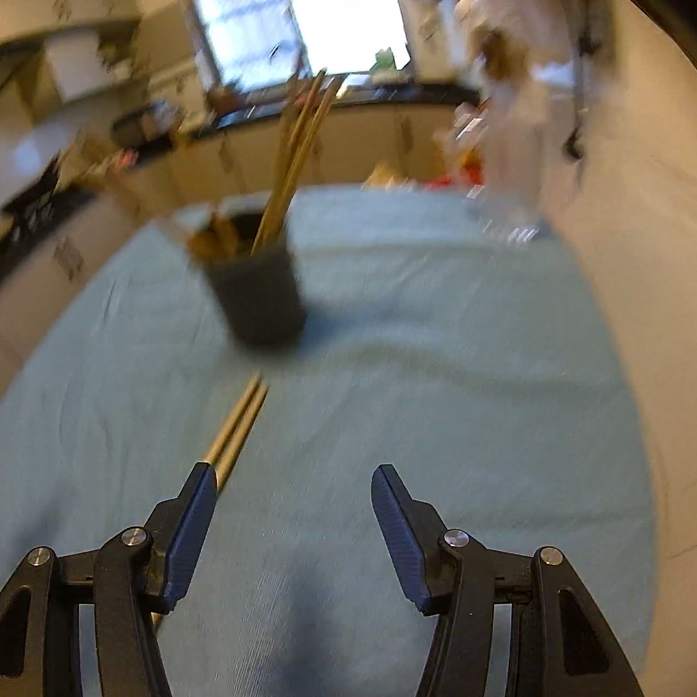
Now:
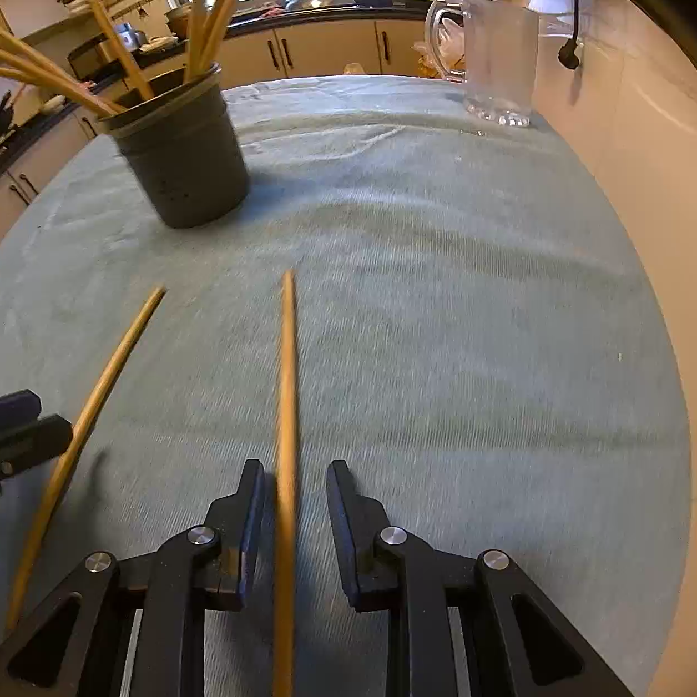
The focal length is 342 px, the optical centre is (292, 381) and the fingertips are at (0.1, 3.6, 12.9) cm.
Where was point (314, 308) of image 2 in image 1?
[362, 430]
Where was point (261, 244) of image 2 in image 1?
[319, 375]
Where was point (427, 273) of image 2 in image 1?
[446, 401]
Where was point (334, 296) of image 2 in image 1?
[377, 420]
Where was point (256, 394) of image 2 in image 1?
[320, 499]
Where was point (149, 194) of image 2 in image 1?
[228, 321]
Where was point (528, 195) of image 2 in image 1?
[530, 321]
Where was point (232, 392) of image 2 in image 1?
[303, 496]
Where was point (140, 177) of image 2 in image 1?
[222, 306]
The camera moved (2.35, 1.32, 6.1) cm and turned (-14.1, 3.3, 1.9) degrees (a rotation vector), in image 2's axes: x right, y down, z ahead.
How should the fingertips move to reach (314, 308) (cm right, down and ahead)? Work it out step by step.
In image 1: (362, 430)
Lens distortion: too large to triangulate
Depth ≈ 16.2 cm
Right of the camera = (x − centre x) × depth / focal length = (314 − 292) × 16.2 / 342 = 1.0 cm
Down from the camera = (y − centre y) × depth / focal length = (308 − 381) × 16.2 / 342 = -3.5 cm
From the fingertips = (right, down, depth) − fingertips = (1.0, -3.5, 16.2) − (0.1, 3.6, 12.9) = (0.9, -7.1, 3.3) cm
Between the fingers? no
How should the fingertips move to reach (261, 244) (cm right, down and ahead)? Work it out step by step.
In image 1: (319, 375)
Lens distortion: too large to triangulate
Depth ≈ 18.9 cm
Right of the camera ≈ -1.8 cm
Down from the camera ≈ -8.0 cm
From the fingertips = (right, down, depth) − fingertips = (-1.8, -8.0, 18.9) − (0.1, 3.6, 12.9) = (-1.9, -11.6, 6.0) cm
Between the fingers? no
